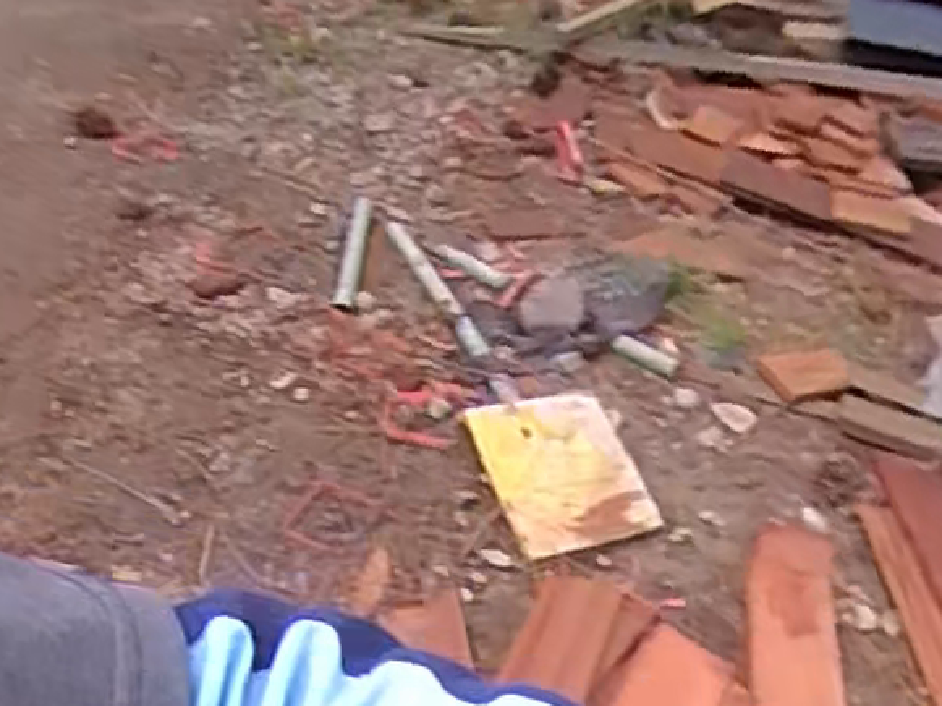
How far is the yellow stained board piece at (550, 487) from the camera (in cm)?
102.5
